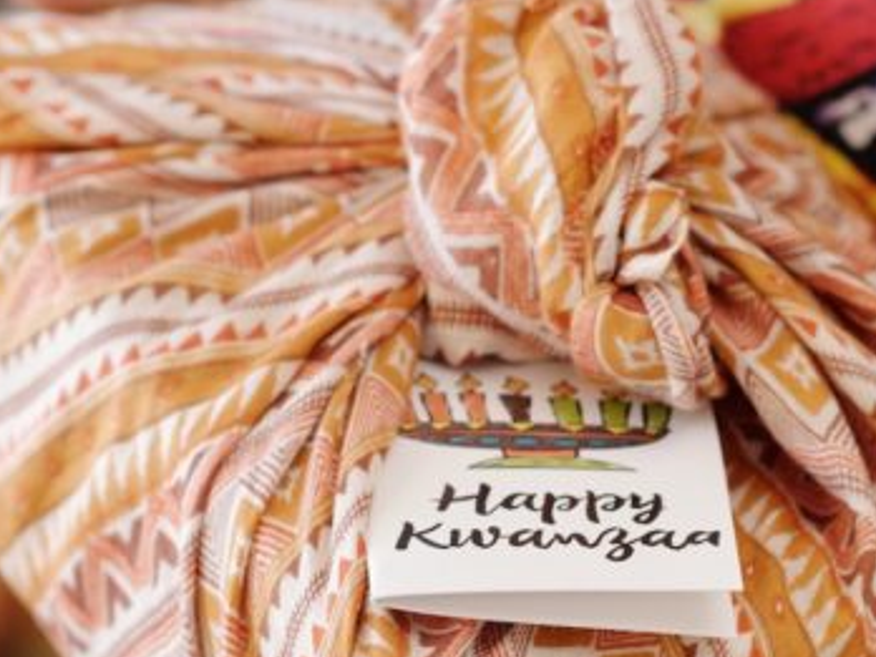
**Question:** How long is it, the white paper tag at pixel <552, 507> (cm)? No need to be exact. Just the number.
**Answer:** 8

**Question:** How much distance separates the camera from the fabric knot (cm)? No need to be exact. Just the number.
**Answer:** 90

